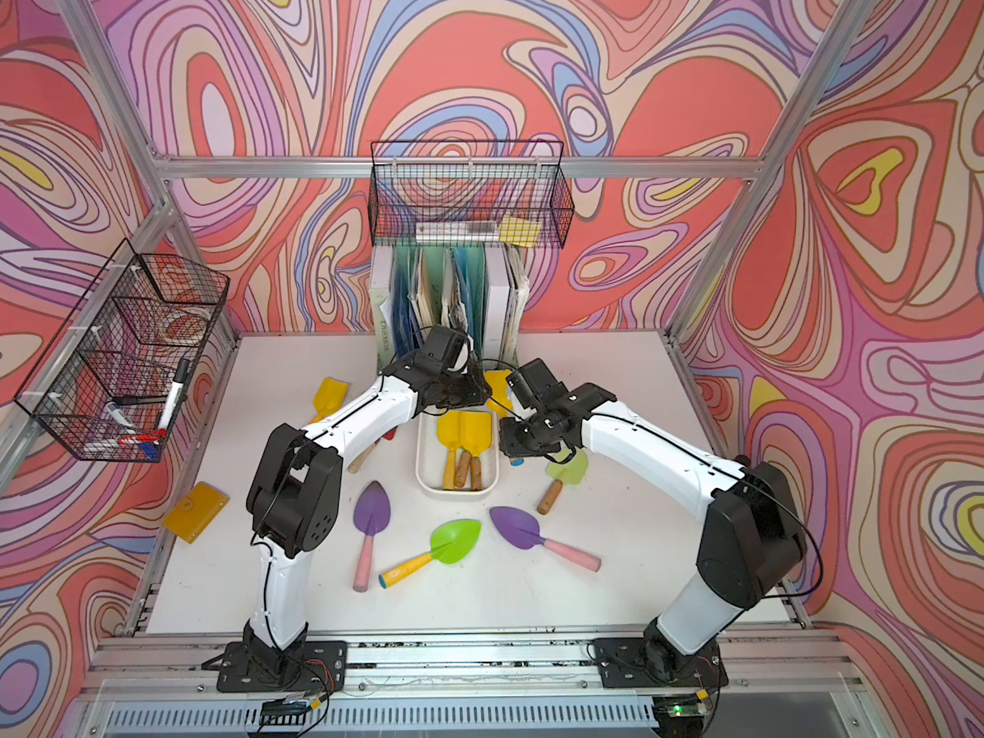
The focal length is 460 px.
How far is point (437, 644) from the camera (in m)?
0.784
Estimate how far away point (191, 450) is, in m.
1.068
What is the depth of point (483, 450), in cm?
99.7
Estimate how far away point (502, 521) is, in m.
0.901
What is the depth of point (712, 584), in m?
0.497
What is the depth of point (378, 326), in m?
1.000
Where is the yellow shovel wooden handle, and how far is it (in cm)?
(476, 469), 95.8 cm
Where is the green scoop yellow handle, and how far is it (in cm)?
(452, 540), 88.0 cm
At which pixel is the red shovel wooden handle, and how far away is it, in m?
(355, 465), 0.944 m
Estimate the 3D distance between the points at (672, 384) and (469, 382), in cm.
60.1
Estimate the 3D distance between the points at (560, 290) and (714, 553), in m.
0.806
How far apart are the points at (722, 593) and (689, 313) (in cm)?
88.3
